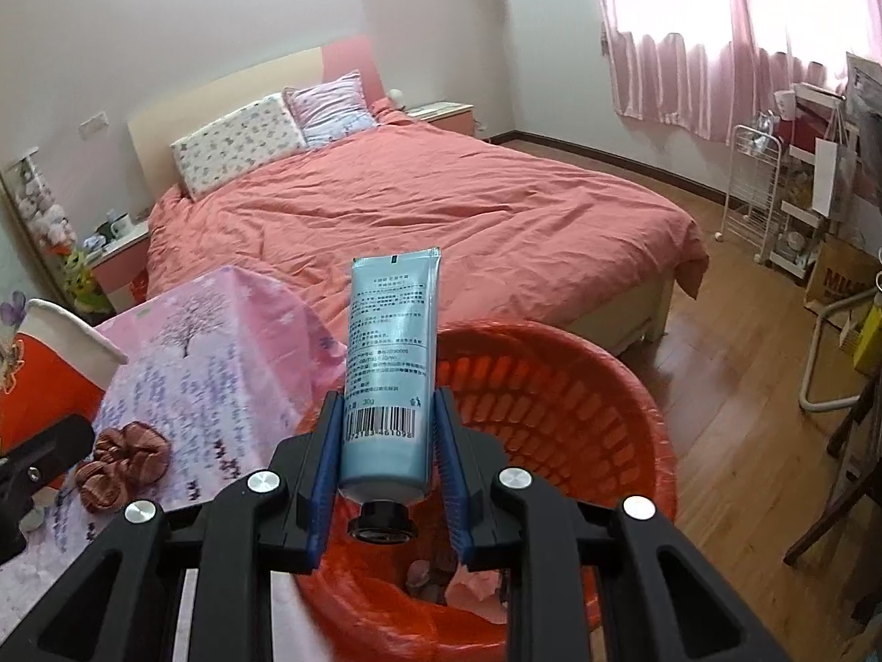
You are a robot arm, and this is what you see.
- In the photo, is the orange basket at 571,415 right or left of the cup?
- Right.
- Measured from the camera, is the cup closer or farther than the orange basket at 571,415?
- Closer.
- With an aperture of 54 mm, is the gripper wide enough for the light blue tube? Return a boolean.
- True
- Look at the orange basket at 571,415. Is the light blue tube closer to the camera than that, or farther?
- Closer.
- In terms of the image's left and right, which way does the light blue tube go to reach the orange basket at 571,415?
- Right.
